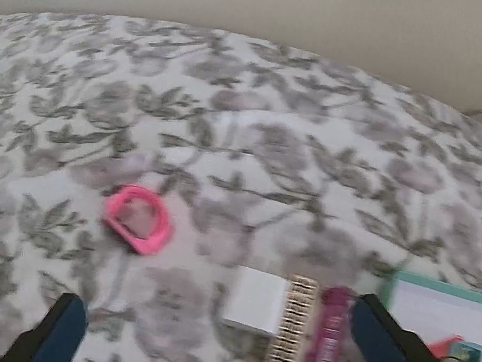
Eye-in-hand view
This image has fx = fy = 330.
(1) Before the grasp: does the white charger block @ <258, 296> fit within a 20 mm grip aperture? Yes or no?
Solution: No.
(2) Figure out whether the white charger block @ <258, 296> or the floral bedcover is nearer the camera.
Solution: The white charger block.
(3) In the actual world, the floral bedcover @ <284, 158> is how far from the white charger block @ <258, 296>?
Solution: 147 mm.
